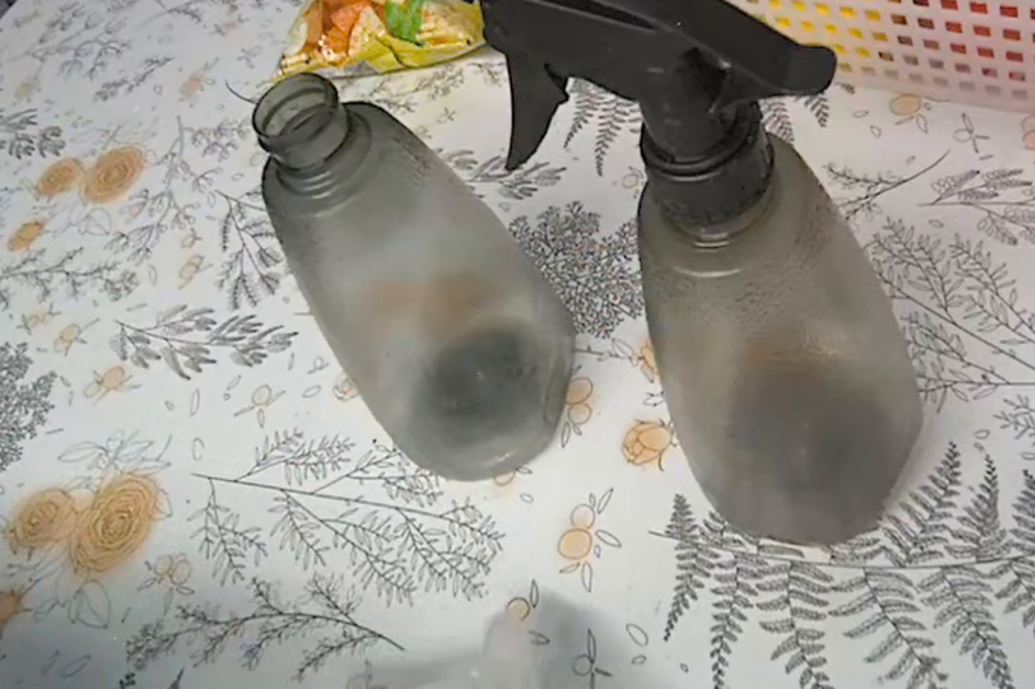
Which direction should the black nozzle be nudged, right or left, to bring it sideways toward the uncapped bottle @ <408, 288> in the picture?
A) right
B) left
B)
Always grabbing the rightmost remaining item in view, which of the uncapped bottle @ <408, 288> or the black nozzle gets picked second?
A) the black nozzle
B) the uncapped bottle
B)
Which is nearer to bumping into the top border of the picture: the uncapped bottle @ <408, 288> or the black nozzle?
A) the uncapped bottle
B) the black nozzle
B)
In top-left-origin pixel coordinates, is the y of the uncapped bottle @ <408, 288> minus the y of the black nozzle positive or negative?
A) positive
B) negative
A)
